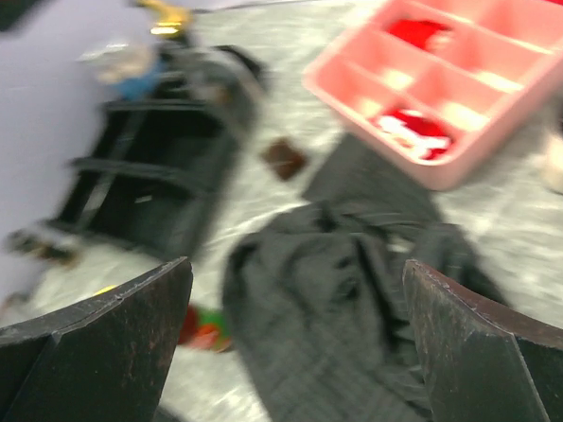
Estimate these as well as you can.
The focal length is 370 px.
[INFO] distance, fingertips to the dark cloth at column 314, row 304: 0.29 meters
